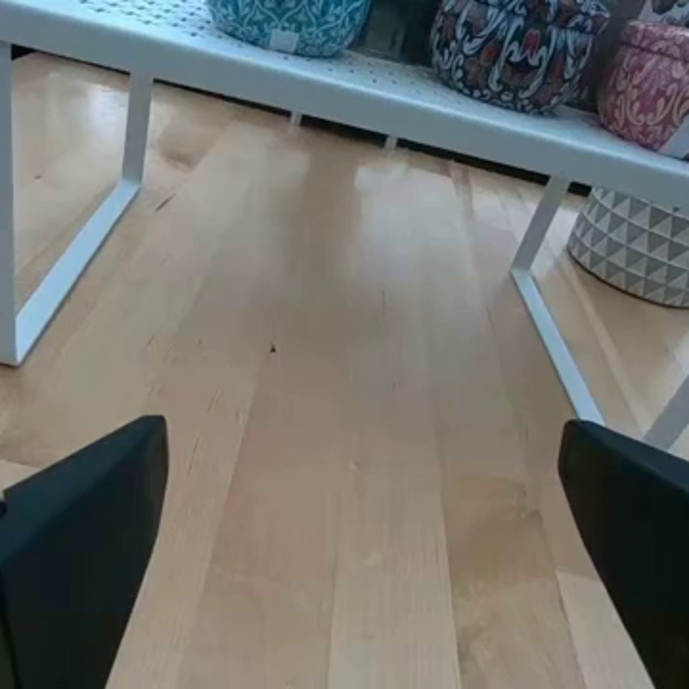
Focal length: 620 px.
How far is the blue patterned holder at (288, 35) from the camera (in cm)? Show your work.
True size ≈ 5.0 cm
Opposite edges: (219, 28), (360, 28)
Size in the image = 360 - 219 = 141 px
Depth = focal length × true size / size in the image = 620 × 5.0 / 141 = 22.0 cm
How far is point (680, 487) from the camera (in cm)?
7.8
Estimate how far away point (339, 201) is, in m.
0.519
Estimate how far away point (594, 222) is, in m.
0.521
